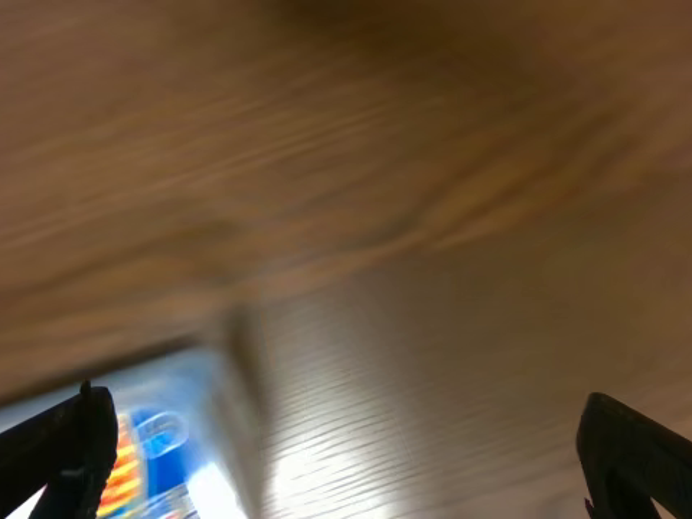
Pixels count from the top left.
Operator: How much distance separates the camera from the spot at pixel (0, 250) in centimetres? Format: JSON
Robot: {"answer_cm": 26.5}
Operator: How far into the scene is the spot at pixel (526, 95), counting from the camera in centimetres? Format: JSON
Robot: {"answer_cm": 27.4}
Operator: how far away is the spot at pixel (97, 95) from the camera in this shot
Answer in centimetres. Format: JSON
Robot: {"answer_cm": 25.9}
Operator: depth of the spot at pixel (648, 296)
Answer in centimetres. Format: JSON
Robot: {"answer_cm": 29.0}
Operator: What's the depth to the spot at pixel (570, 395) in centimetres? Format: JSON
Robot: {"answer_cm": 29.4}
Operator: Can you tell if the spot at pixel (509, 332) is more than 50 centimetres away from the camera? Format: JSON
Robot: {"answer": false}
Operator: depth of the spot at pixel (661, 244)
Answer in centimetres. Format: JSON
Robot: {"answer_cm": 28.7}
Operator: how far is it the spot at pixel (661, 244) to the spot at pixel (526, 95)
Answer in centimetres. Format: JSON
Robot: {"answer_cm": 12.5}
